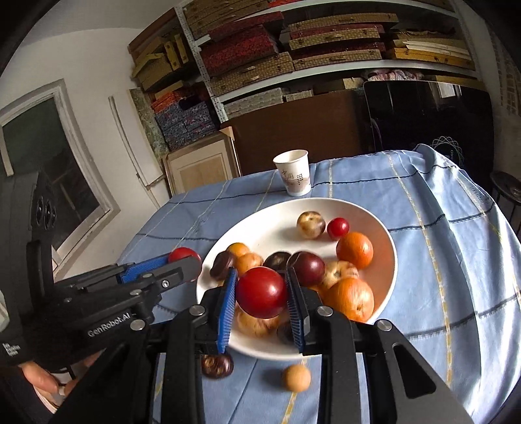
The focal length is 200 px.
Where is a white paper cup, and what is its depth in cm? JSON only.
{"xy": [292, 164], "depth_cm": 37.1}
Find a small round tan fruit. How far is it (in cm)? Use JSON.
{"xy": [310, 222], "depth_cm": 27.9}
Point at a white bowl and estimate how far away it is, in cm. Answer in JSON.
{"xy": [270, 230], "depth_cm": 33.5}
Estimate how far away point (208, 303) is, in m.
0.084
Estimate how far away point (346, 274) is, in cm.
19.0
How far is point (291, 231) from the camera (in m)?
0.323
